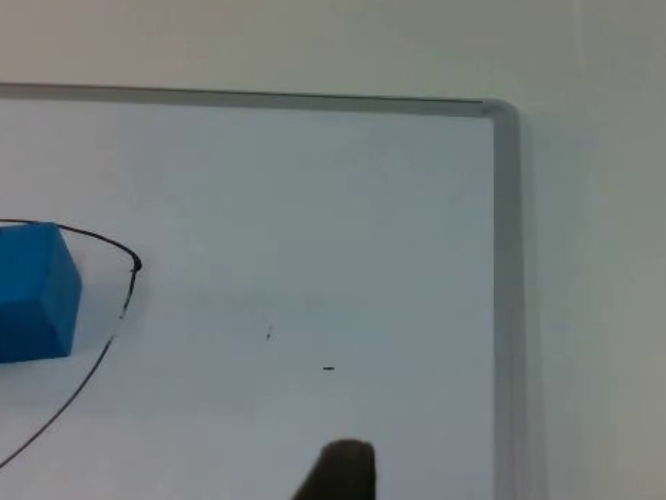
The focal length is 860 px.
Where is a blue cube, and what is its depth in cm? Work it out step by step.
Position in the image: (20, 284)
Edges: (20, 225), (20, 361)
Apparent span = 361 - 225 = 136 px
Physical span ≈ 6.8 cm
Depth = focal length × physical span / apparent span = 860 × 6.8 / 136 = 43.0 cm
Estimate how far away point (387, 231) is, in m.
0.51
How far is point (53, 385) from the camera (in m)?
0.44
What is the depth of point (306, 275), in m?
0.48
